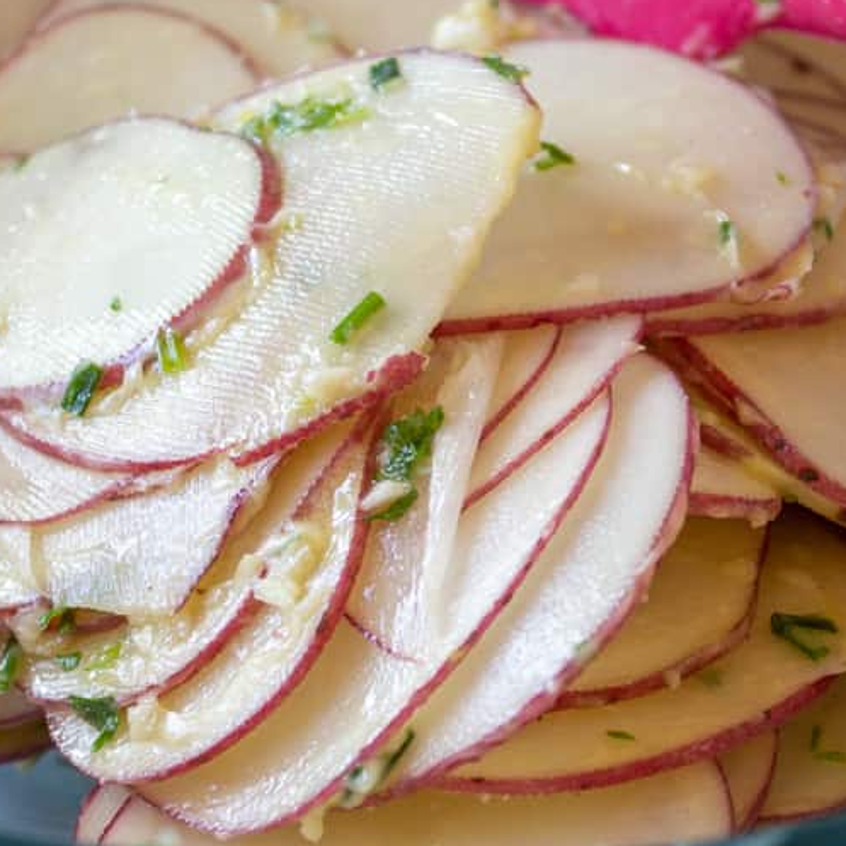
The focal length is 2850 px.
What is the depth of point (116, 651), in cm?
32.5
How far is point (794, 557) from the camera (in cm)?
33.3
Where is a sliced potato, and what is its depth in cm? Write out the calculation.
Position in the image: (329, 262)
Opposite edges: (145, 467), (496, 74)
Apparent span = √((496 − 145)² + (467 − 74)²) = 527 px
Real span ≈ 6.0 cm
Distance = focal length × real span ÷ apparent span = 2850 × 6.0 ÷ 527 = 32.4 cm
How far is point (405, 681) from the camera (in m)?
0.303
